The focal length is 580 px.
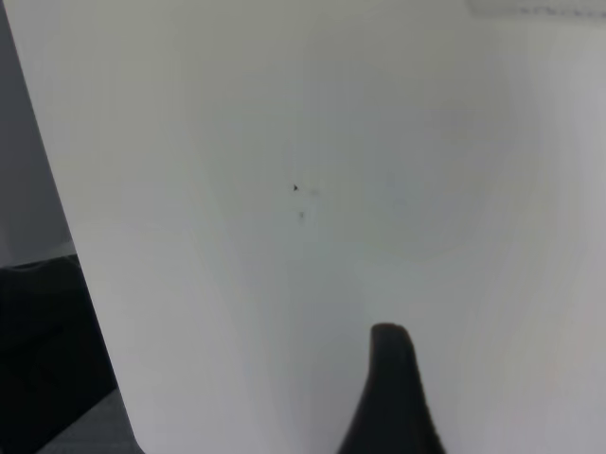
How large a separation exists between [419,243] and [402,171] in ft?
0.174

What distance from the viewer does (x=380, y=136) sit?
0.407 m

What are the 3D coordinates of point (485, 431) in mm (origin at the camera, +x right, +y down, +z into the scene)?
(129, 146, 431)

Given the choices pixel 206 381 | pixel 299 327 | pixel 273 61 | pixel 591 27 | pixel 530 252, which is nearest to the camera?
pixel 591 27

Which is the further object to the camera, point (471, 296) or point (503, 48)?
point (471, 296)

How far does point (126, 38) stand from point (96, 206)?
14.3cm

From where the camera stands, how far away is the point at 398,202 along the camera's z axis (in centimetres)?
41.3

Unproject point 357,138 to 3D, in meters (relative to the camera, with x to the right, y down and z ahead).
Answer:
(0.034, -0.068, 0.413)

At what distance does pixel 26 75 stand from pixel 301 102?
0.814 feet

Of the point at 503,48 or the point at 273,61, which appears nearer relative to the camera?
the point at 503,48

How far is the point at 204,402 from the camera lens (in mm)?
514

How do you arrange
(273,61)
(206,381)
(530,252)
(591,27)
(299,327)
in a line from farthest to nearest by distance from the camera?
(206,381)
(299,327)
(273,61)
(530,252)
(591,27)

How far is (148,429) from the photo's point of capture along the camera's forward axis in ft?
1.784

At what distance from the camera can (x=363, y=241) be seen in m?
0.429

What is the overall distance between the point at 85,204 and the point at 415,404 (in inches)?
18.37

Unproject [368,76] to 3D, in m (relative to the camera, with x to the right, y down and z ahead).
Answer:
(0.041, -0.109, 0.401)

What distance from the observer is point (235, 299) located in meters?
0.477

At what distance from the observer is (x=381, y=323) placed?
1.430 ft

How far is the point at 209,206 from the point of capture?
46.5cm

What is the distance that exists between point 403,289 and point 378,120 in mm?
124

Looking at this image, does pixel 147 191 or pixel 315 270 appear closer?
pixel 315 270

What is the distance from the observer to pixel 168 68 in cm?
44.9

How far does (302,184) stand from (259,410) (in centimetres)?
20.1
